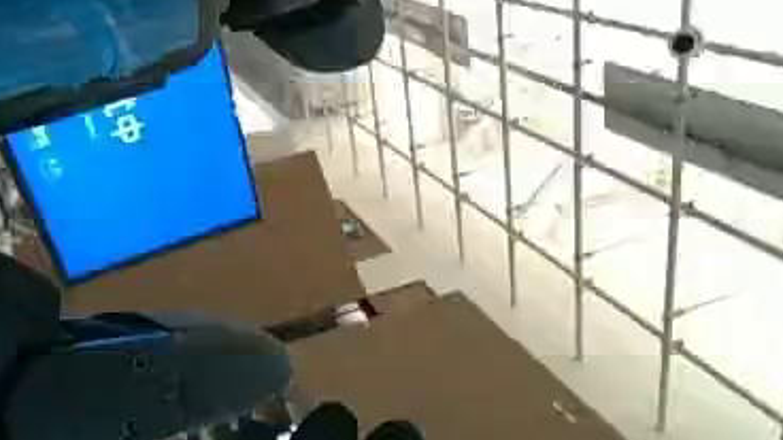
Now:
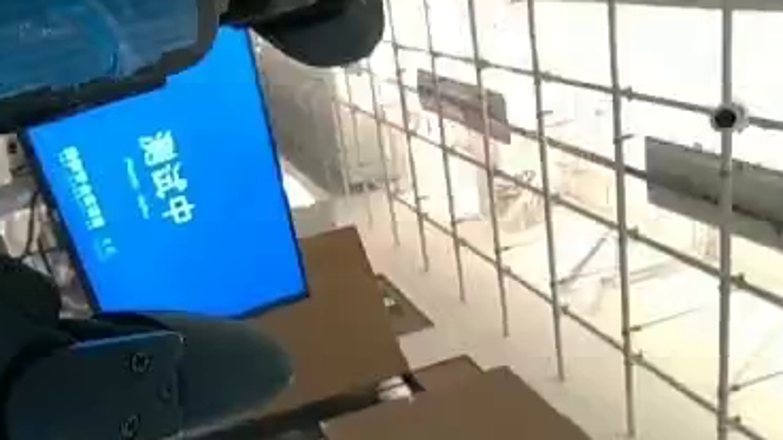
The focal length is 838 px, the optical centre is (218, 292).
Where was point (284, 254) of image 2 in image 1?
[236, 177]
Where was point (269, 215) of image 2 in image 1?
[221, 139]
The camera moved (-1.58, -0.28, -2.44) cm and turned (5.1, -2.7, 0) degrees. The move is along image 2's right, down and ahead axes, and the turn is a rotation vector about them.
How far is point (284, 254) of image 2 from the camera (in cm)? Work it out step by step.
Same point in image 1: (236, 177)
Lens distortion: small
With the camera's turn undone = (236, 177) rotated by (-5.1, 2.7, 0) degrees = (275, 252)
Disparity in x = 275 - 284 = -9 px, too small to triangulate
Depth ≈ 141.3 cm
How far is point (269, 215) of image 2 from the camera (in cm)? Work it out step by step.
Same point in image 1: (221, 139)
Lens distortion: small
With the camera's turn undone = (221, 139) rotated by (-5.1, 2.7, 0) degrees = (260, 215)
Disparity in x = 260 - 269 = -9 px, too small to triangulate
Depth ≈ 137.8 cm
